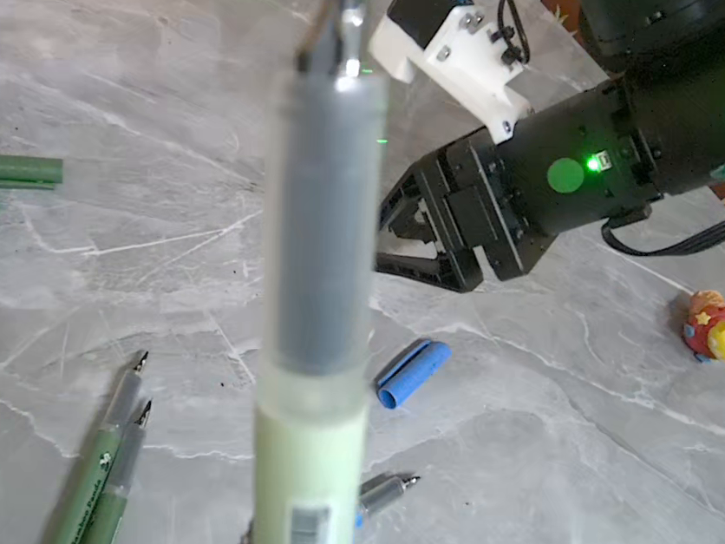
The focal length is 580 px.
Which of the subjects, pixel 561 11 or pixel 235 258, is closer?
pixel 235 258

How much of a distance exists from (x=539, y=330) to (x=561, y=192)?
0.168 meters

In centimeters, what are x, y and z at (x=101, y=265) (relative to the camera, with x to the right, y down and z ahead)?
(-14.5, -0.4, 30.5)

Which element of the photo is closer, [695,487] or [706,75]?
[706,75]

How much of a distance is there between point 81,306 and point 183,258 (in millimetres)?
64

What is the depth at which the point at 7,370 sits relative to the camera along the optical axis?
0.842 feet

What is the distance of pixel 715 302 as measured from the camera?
491 mm

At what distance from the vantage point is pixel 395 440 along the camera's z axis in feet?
1.092

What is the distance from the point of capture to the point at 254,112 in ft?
1.380

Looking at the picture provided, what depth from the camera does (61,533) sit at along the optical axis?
22.8 cm

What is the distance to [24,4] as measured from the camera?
377 mm

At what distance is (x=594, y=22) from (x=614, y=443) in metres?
0.260

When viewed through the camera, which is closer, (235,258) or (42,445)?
(42,445)

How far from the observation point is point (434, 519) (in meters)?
0.320

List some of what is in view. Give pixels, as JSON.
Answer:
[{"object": "pale green pen", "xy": [310, 297]}]

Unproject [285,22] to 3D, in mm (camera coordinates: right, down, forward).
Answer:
(-69, -202, 495)

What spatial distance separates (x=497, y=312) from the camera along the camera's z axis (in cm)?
42.1

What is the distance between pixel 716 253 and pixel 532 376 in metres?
0.295
